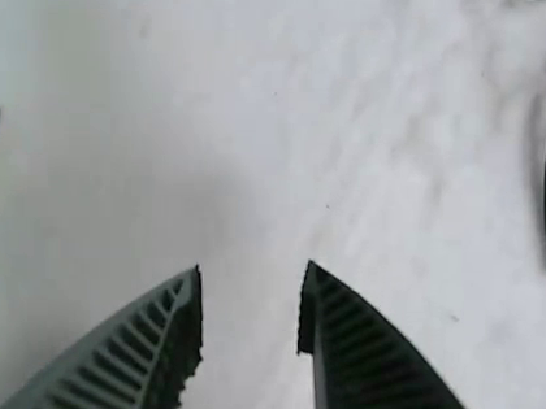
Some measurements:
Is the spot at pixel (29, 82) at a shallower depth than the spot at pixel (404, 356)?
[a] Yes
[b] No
b
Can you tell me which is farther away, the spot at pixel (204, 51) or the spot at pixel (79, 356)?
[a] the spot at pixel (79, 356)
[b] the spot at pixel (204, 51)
b
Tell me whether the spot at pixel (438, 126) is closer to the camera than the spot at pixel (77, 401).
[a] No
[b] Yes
a
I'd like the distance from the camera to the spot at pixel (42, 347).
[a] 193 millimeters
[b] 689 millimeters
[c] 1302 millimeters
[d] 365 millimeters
a
